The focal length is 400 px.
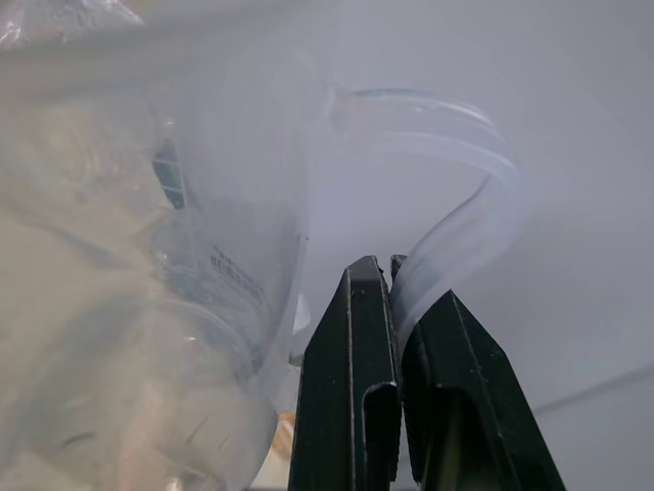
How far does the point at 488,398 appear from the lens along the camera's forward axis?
0.060 metres

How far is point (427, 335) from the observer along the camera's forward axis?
0.224ft

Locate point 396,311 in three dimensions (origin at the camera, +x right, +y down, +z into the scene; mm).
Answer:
(13, 12, 75)

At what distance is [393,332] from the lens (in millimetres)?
67

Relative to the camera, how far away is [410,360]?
70mm

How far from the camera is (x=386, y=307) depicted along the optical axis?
2.80 inches

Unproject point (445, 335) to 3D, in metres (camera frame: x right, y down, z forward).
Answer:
(0.020, 0.015, 0.068)

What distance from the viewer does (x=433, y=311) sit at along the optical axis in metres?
0.071

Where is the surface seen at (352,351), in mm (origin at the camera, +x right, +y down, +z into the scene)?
(4, 17, 65)

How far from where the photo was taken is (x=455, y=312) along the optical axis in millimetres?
72

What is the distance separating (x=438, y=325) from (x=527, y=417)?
0.061 ft

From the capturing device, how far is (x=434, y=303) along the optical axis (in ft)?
0.238

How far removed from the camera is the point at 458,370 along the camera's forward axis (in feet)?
0.208
